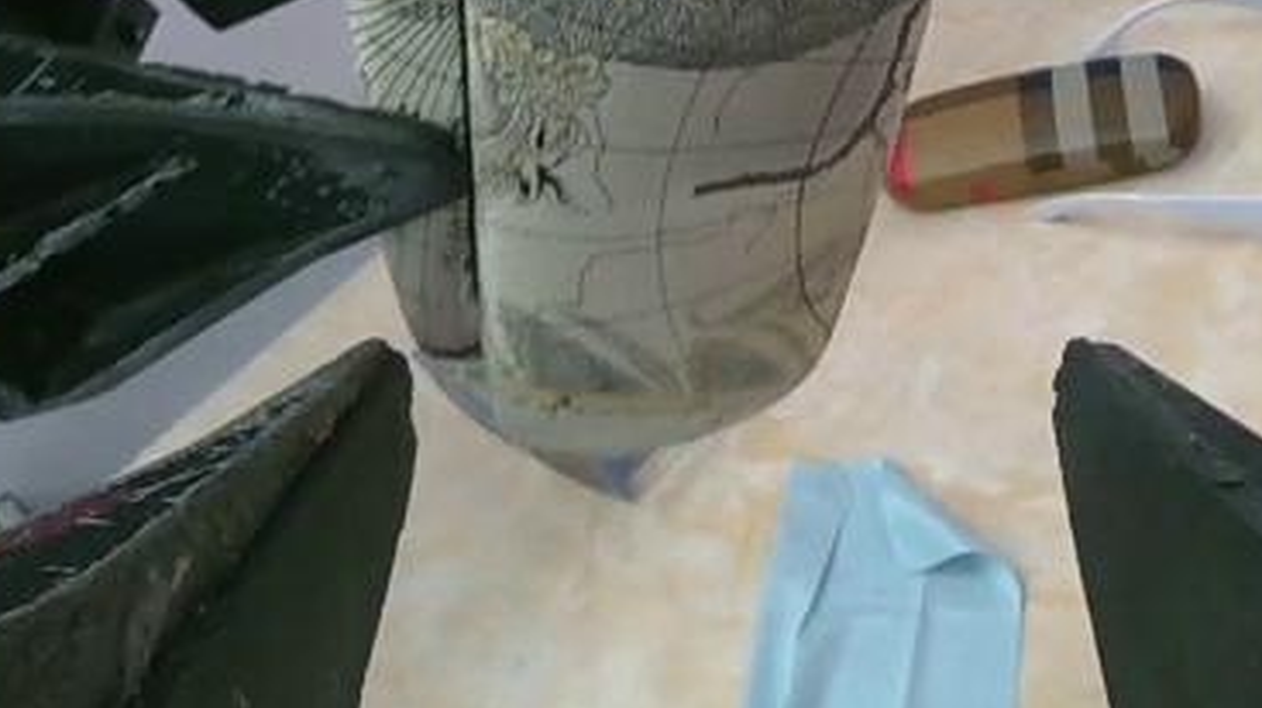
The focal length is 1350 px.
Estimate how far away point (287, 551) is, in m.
0.106
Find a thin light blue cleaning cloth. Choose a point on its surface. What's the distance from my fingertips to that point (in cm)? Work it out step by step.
Where the fingertips would meet: pixel (743, 366), depth ~ 14.9 cm
Thin light blue cleaning cloth: pixel (888, 627), depth ~ 51.7 cm
Forward = object depth - fingertip depth = 51.7 - 14.9 = 36.8 cm
Right of the fingertips ~ 4.7 cm
Down from the fingertips ~ 15.0 cm
Total distance = sqrt(forward**2 + right**2 + down**2) = sqrt(36.8**2 + 4.7**2 + 15.0**2) = 40.0 cm
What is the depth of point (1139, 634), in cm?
11.8
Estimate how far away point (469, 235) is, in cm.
20.2
